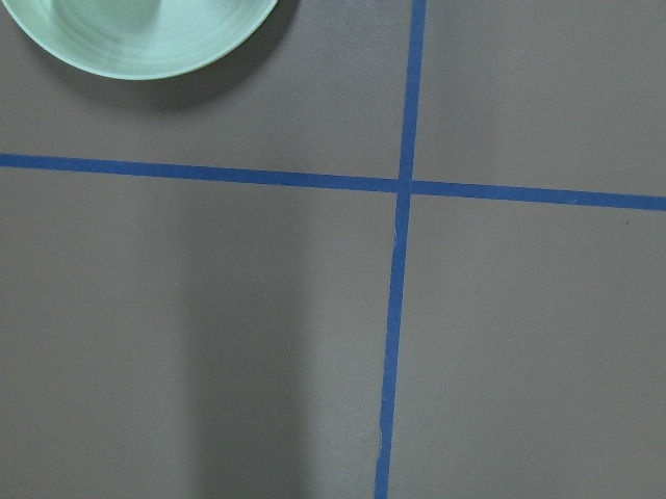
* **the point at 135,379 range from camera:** 0.372 meters
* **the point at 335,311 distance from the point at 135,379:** 0.164 meters
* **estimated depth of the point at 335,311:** 0.364 meters
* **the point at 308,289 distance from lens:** 0.365 meters
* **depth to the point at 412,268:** 0.361 meters
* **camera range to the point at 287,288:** 0.365 meters
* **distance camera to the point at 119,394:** 0.373 meters
